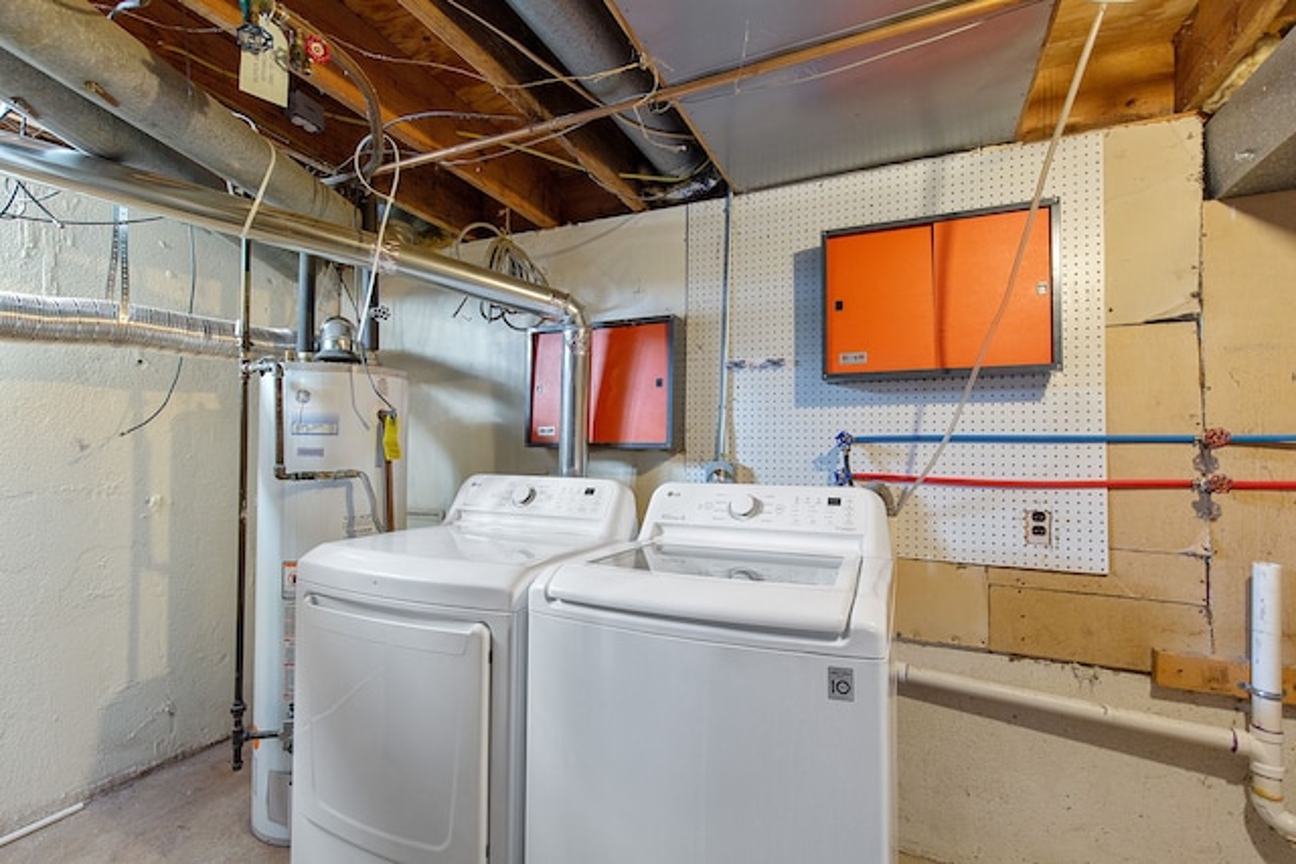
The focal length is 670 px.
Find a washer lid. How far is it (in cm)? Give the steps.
Pixel: (719, 587)
Endpoints: (549, 579), (853, 595)
Span in the image = sqrt((853 - 549)**2 + (595 - 579)**2) = 304 px
Physical span ~ 60.2 cm
Depth = focal length * physical span / span in the image = 670 * 60.2 / 304 = 132.7 cm
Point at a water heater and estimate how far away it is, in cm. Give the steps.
Pixel: (304, 512)
Endpoints: (252, 828), (341, 363)
Span in the image = sqrt((341 - 252)**2 + (828 - 363)**2) = 473 px
Physical span ~ 143.8 cm
Depth = focal length * physical span / span in the image = 670 * 143.8 / 473 = 203.7 cm
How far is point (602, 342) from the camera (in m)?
2.357
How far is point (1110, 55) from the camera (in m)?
1.835
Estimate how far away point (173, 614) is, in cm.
239.8
